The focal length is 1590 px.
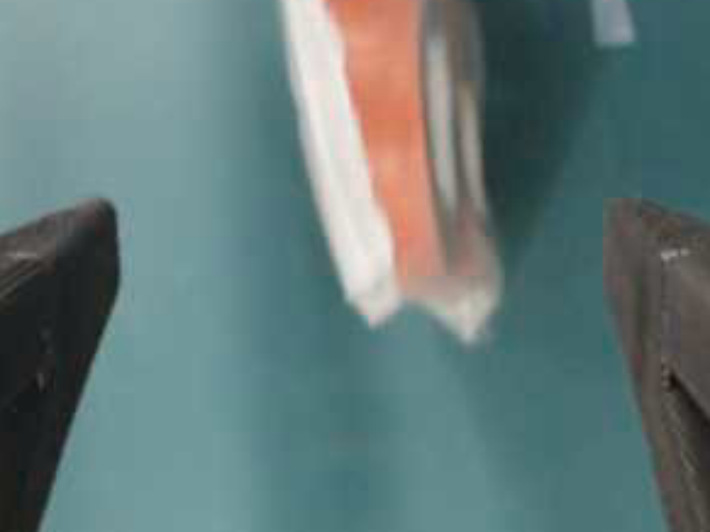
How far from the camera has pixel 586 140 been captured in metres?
0.385

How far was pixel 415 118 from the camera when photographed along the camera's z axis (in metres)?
0.279

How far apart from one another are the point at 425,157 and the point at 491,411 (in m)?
0.119

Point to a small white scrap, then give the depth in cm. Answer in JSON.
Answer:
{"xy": [613, 8], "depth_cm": 38.7}

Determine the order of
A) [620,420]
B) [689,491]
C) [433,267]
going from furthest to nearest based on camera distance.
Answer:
[620,420], [433,267], [689,491]

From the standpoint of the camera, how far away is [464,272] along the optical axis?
1.000ft

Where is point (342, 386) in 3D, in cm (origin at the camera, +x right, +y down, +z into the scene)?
(-0.3, 2.9, 38.9)

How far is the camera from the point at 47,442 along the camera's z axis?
0.471 feet

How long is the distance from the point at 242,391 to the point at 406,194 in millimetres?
127

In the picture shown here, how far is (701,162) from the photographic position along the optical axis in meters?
0.381

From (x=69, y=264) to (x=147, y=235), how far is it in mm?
256

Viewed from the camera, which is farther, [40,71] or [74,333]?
[40,71]

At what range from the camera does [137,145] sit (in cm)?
40.3

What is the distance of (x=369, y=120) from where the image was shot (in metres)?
0.278

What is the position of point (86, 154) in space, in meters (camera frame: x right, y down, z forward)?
(-0.068, -0.028, 0.404)

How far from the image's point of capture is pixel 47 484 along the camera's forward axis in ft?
0.477

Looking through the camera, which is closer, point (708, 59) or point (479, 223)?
point (479, 223)

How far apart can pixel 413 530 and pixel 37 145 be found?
0.136 metres
